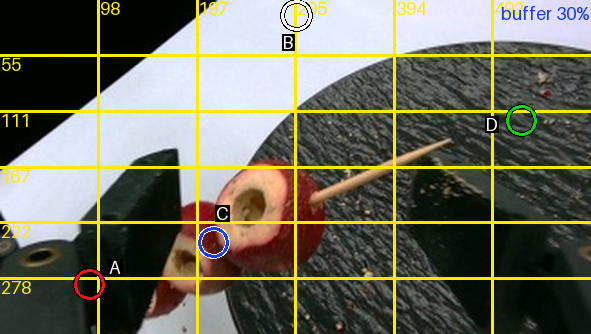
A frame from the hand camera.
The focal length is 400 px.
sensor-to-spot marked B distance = 384 millimeters
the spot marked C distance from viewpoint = 112 millimeters
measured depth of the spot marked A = 67 millimeters
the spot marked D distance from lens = 195 millimeters
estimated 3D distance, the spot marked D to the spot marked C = 161 millimeters
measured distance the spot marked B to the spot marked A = 361 millimeters
